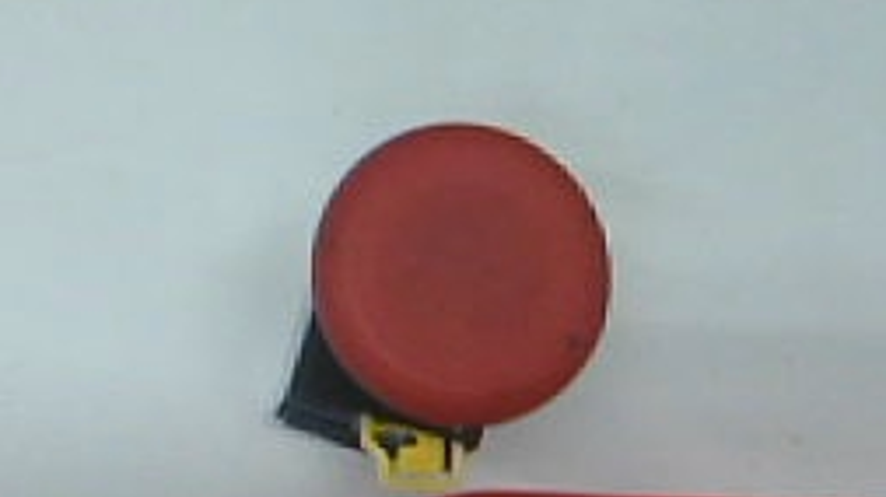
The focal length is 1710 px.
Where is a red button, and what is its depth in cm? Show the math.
Location: (464, 246)
Endpoints: (460, 127), (460, 425)
Apparent size = 425 − 127 = 298 px
True size ≈ 3.9 cm
Depth = focal length × true size / apparent size = 1710 × 3.9 / 298 = 22.4 cm
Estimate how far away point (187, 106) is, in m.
0.298
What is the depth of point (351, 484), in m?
0.285
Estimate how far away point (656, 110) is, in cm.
31.3
